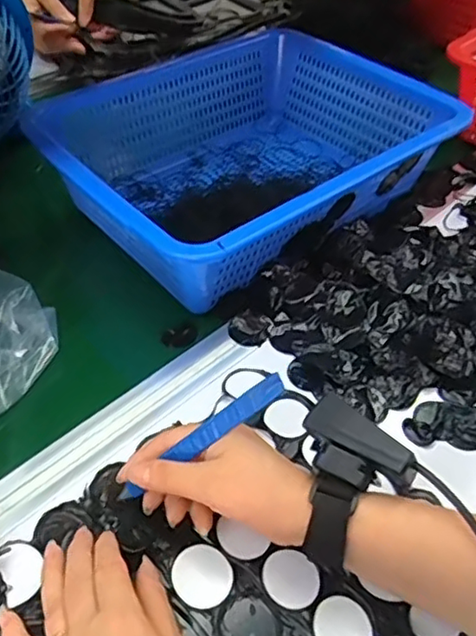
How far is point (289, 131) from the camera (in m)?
0.594
